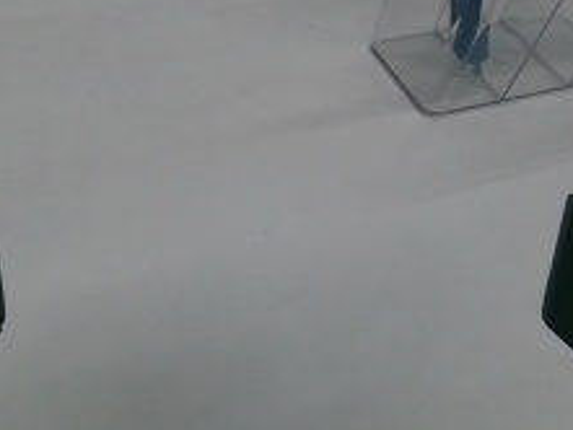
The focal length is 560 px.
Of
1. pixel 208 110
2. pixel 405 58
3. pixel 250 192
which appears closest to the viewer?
pixel 250 192

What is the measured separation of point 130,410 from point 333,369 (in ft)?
0.21

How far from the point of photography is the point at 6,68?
24.8 cm

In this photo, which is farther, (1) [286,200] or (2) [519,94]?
(2) [519,94]

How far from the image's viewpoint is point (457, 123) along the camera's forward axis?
0.27m

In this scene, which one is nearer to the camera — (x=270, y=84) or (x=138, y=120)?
(x=138, y=120)

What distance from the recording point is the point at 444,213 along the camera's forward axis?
23.3 centimetres

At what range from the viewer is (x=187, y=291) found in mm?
194

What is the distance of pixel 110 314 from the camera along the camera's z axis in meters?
0.18

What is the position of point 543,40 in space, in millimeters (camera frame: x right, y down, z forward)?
(111, -76, 254)

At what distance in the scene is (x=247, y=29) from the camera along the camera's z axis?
0.29 meters

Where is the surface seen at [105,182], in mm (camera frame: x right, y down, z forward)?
(-72, -13, 217)

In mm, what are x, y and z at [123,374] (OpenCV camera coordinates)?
(-51, 50, 173)

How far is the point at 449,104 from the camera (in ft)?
0.88

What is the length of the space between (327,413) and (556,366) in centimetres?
8.2

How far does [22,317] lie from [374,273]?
4.87 inches

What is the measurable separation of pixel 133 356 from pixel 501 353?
123mm

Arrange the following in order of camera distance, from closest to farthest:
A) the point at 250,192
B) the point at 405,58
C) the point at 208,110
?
the point at 250,192, the point at 208,110, the point at 405,58

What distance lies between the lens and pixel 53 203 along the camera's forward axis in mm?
207

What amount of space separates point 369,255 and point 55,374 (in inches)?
4.61

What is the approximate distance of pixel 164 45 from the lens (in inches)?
10.79

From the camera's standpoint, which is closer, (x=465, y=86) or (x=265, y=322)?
(x=265, y=322)
